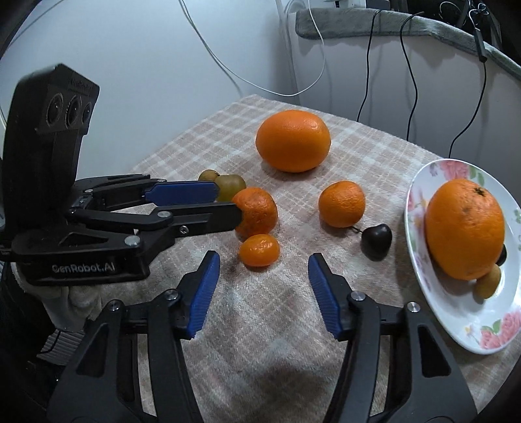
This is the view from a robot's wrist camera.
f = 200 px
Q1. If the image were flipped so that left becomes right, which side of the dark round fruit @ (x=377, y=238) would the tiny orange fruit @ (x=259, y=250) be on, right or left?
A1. Right

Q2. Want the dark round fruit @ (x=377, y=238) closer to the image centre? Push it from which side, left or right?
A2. Right

